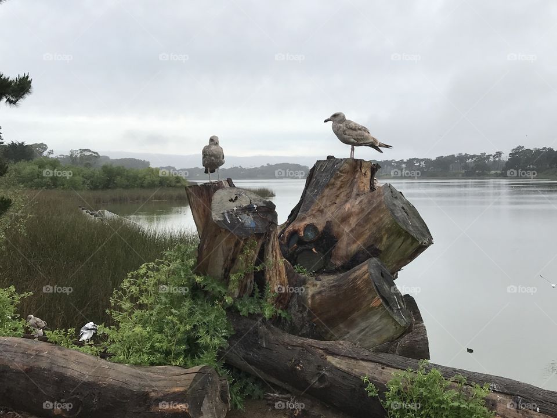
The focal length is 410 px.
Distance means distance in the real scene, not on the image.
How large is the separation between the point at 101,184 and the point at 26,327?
95.3 ft

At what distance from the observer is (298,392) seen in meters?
3.29

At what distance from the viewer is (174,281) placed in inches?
133

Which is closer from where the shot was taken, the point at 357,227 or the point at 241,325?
the point at 241,325

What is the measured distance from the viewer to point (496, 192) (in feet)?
107

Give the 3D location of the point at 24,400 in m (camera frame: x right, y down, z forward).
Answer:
(-1.80, 1.35, 2.87)

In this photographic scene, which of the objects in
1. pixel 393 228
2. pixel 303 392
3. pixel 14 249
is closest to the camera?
pixel 303 392

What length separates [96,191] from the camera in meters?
26.6

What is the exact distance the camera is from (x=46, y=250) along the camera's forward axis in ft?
23.3

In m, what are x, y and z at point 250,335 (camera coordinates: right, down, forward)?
(-0.23, 1.02, 3.28)

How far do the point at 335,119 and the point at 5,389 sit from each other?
4716 millimetres

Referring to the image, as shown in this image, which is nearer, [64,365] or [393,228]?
[64,365]

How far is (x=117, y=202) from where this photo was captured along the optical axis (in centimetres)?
2469

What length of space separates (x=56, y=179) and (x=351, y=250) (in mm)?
28489

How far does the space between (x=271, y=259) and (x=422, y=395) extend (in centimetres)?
147

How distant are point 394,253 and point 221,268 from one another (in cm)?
209

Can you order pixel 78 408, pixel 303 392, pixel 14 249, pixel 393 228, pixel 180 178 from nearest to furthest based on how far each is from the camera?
1. pixel 78 408
2. pixel 303 392
3. pixel 393 228
4. pixel 14 249
5. pixel 180 178

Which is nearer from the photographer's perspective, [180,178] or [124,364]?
[124,364]

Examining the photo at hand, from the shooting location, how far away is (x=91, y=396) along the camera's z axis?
2.72 m

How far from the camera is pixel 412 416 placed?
276 cm

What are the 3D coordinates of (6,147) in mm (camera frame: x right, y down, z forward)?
(-5842, -1328, 8719)

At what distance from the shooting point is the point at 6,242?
701 cm

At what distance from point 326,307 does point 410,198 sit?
21.8m
